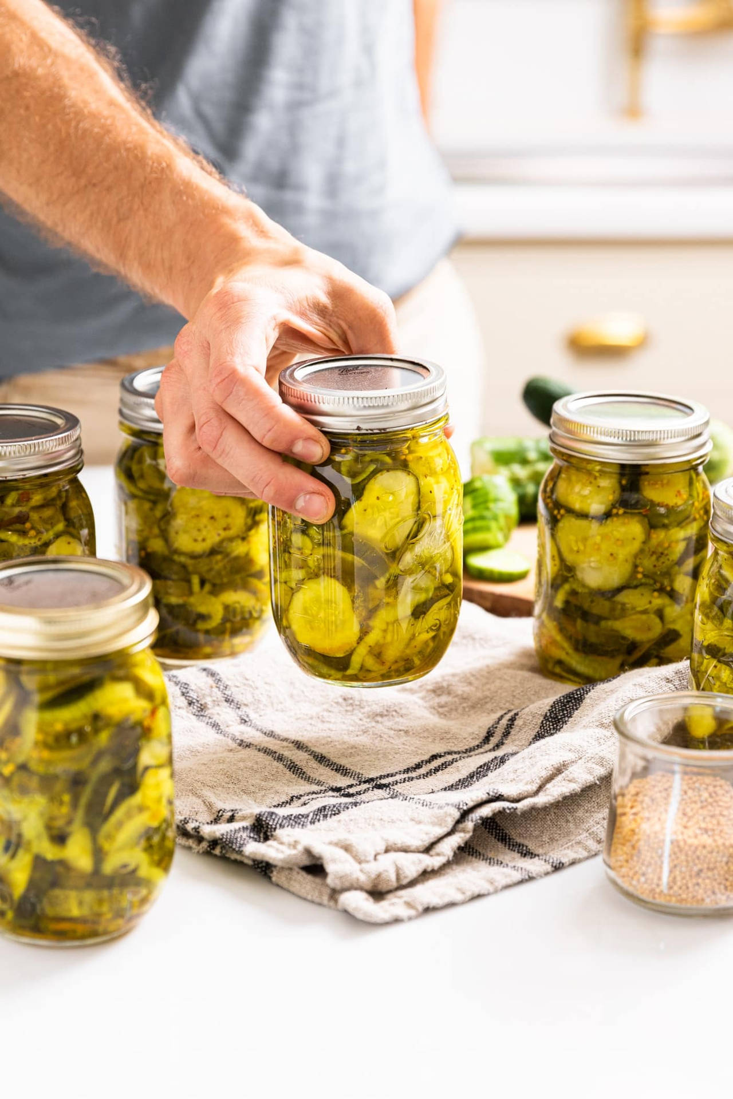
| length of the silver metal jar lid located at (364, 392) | 7 cm. |
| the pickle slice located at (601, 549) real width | 4 cm. |
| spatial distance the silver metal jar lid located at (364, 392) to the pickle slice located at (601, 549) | 16 cm. |
